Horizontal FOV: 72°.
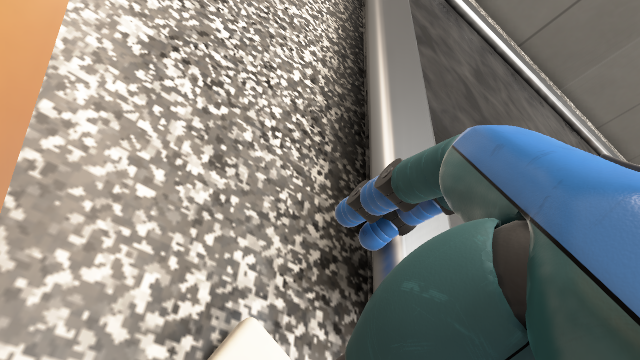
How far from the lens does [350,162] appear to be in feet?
1.092

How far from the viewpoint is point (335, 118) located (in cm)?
35.3

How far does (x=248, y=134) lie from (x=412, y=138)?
0.108m

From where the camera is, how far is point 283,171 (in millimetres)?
275

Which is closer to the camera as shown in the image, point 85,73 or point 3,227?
point 3,227

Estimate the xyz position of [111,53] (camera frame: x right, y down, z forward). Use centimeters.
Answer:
(-11.0, -6.7, 23.3)

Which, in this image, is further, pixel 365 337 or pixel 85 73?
pixel 85 73

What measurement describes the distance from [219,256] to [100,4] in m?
0.159

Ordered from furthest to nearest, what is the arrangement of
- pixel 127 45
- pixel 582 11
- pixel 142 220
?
pixel 582 11, pixel 127 45, pixel 142 220

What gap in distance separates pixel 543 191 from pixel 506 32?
130.7cm

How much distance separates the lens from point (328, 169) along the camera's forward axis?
309 millimetres

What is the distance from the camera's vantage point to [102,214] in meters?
0.183

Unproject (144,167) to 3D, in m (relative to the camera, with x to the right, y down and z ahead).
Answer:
(-0.083, -0.006, 0.209)

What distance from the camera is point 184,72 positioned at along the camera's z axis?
26.3cm

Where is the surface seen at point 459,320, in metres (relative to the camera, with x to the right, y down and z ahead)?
(0.025, 0.025, 0.079)

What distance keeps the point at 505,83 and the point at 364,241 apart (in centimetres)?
57.6

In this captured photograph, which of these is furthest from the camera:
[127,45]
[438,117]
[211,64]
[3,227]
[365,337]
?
[438,117]

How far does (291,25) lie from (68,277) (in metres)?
0.292

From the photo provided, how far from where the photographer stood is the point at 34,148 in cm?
17.9

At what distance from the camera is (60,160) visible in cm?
18.4

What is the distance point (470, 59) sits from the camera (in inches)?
24.28

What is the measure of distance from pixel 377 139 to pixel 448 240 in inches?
7.57

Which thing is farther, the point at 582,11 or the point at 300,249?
the point at 582,11
